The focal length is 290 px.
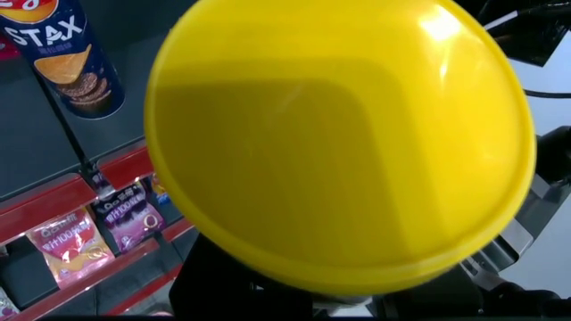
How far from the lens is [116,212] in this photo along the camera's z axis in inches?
26.36

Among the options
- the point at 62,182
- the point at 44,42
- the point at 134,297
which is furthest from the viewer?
the point at 134,297

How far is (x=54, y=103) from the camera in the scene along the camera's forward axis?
339 millimetres

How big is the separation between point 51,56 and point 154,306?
0.997 meters

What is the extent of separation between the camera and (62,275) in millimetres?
615

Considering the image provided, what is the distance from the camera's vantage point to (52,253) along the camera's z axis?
0.614 meters

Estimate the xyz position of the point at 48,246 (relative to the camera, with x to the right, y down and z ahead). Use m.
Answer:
(-0.506, 0.176, 0.611)

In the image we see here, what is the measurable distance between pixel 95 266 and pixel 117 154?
45.6cm

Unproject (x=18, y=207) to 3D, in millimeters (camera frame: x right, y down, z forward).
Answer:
(-272, 45, 292)

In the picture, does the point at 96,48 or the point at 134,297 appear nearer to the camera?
the point at 96,48

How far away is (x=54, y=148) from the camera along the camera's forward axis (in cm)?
31.9

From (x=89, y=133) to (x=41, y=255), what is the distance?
0.482 meters

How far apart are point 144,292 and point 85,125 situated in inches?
32.68

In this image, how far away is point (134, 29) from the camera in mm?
400

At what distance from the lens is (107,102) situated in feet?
1.066

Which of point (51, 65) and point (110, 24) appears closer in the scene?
point (51, 65)

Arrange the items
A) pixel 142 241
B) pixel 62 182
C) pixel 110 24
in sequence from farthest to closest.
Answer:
pixel 142 241
pixel 110 24
pixel 62 182

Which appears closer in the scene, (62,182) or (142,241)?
(62,182)

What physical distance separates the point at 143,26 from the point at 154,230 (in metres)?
0.456

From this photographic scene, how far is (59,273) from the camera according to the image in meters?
0.614

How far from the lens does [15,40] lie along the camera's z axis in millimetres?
233

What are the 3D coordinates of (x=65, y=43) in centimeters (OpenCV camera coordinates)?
(-18.9, -10.2, 24.6)

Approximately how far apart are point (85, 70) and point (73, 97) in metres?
0.041
